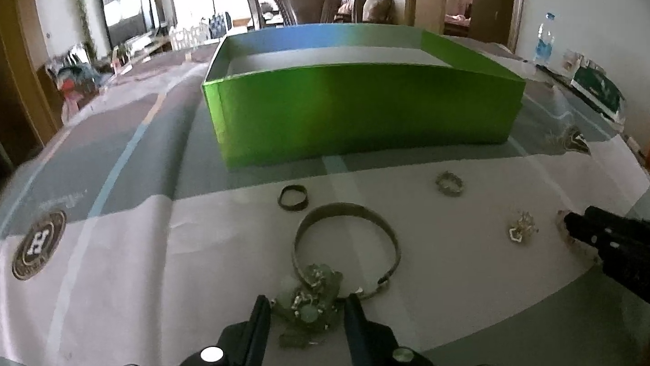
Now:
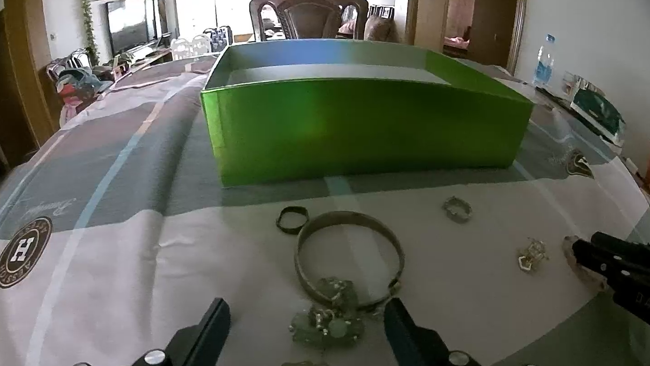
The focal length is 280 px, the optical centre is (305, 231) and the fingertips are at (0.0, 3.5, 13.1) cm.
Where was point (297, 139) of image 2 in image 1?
[295, 123]
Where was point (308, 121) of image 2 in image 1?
[306, 106]
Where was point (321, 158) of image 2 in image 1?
[319, 139]
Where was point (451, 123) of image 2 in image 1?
[442, 102]
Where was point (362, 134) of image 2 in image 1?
[357, 116]
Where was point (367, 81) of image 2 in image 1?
[364, 66]
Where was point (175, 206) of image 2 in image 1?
[182, 190]
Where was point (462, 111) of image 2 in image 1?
[457, 91]
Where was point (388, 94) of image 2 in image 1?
[384, 77]
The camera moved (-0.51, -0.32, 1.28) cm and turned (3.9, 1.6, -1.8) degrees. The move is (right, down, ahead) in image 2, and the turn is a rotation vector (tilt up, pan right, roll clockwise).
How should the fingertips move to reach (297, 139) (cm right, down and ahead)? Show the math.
Match in image 1: (295, 123)
Lens distortion: small
Corrected for the turn = (295, 123) rotated by (-3.9, -1.6, 1.8) degrees = (291, 144)
Shift in x = 291 - 297 = -6 px, too small to triangulate
Estimated depth ≈ 17.5 cm
Right of the camera ≈ -0.6 cm
Down from the camera ≈ -6.0 cm
From the fingertips = (right, down, depth) - fingertips = (-0.6, -6.0, 17.5) - (0.0, 3.5, 13.1) = (-0.6, -9.5, 4.4) cm
If I closed now, would that point be between the fingertips? no
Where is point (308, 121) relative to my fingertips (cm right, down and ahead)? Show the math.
Match in image 1: (306, 106)
Lens distortion: small
Corrected for the turn = (306, 106) rotated by (-3.9, -1.6, 1.8) degrees = (302, 128)
Shift in y = 128 - 121 = 7 px, too small to triangulate
Estimated depth ≈ 16.7 cm
Right of the camera ≈ 0.1 cm
Down from the camera ≈ -6.9 cm
From the fingertips = (right, down, depth) - fingertips = (0.1, -6.9, 16.7) - (0.0, 3.5, 13.1) = (0.1, -10.4, 3.6) cm
If I closed now, would that point be between the fingertips? no
